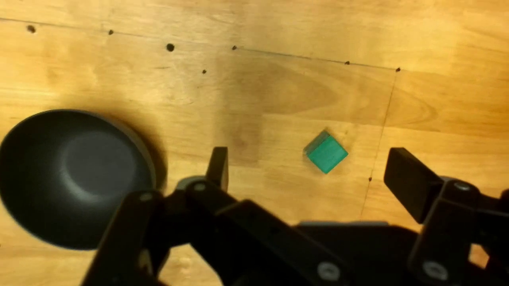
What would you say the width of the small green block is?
4.0 cm
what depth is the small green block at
34.8 cm
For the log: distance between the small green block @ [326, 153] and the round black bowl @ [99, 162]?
28.8 cm
